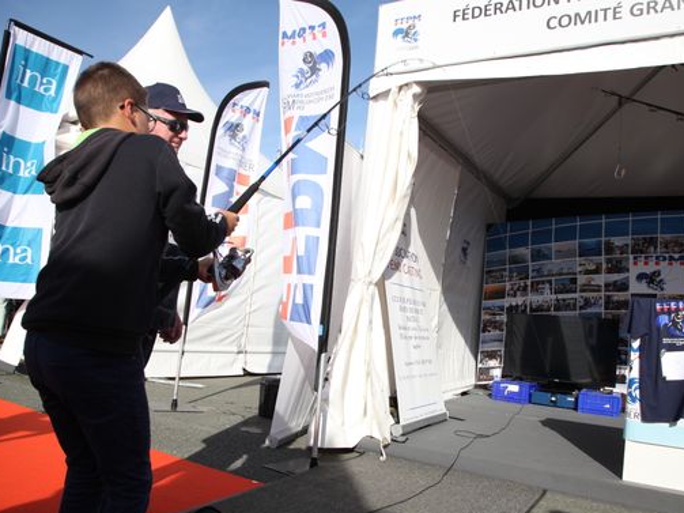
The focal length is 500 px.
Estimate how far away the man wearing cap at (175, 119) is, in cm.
162.4
